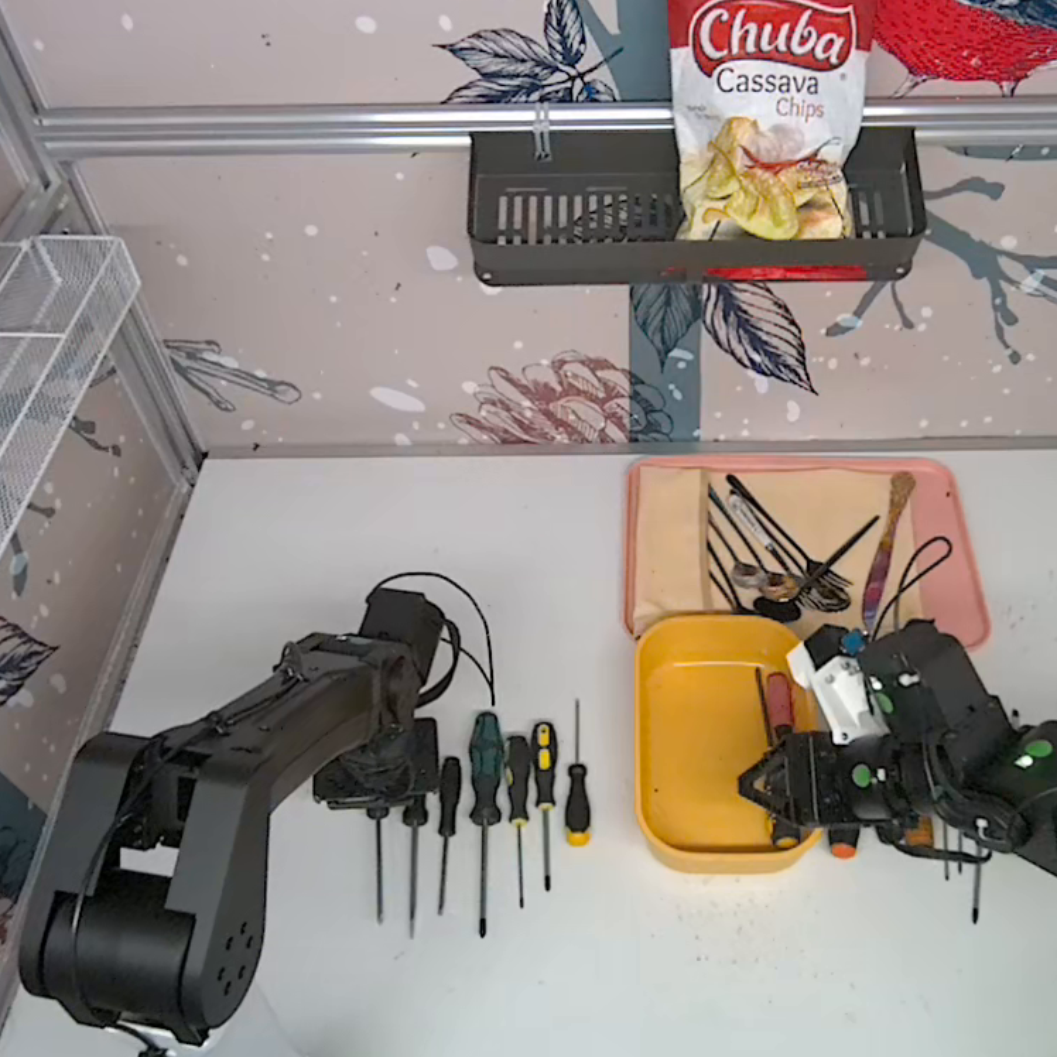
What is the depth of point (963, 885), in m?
0.89
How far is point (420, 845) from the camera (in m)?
0.92
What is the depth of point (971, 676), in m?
0.66
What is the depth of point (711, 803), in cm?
93.0
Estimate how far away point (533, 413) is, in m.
1.25
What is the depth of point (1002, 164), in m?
1.03
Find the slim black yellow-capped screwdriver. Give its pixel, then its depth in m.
(580, 835), 0.906 m
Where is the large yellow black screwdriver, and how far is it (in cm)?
(547, 792), 94.3 cm
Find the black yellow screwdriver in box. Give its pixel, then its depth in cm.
(519, 810), 92.9 cm
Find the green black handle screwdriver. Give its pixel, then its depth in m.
(485, 816), 0.918 m
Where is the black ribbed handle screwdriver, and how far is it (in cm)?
(447, 825), 92.4 cm
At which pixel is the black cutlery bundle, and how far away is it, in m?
(765, 575), 1.098 m
